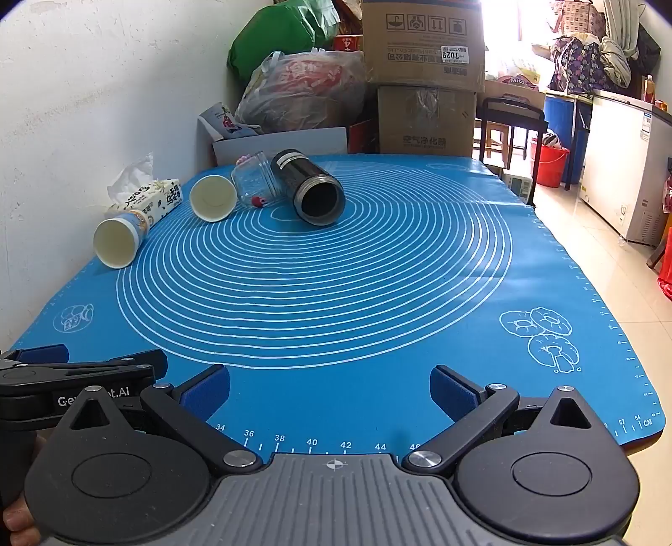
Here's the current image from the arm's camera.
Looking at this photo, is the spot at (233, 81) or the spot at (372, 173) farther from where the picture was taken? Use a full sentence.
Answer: In this photo, of the spot at (233, 81) and the spot at (372, 173), the more distant one is the spot at (233, 81).
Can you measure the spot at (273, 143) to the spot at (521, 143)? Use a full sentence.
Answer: The spot at (273, 143) and the spot at (521, 143) are 2537 millimetres apart.
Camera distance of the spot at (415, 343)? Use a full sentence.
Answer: The distance between the lens and the spot at (415, 343) is 220 millimetres.
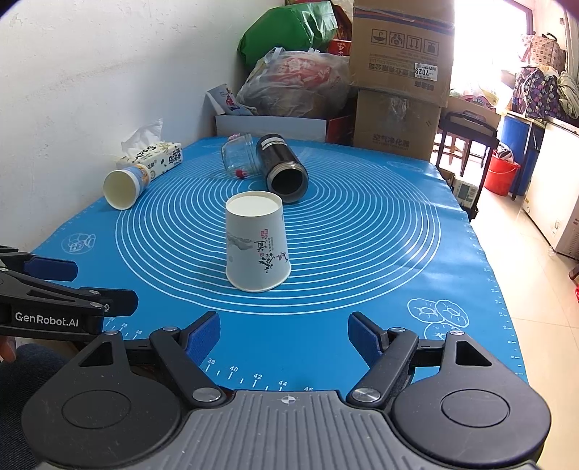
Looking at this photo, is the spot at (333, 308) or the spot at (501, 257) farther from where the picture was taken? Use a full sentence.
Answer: In this photo, of the spot at (333, 308) and the spot at (501, 257), the more distant one is the spot at (501, 257).
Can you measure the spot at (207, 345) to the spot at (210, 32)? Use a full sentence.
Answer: The spot at (207, 345) and the spot at (210, 32) are 907 millimetres apart.
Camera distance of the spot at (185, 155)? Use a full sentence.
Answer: The distance between the lens and the spot at (185, 155) is 617 millimetres.
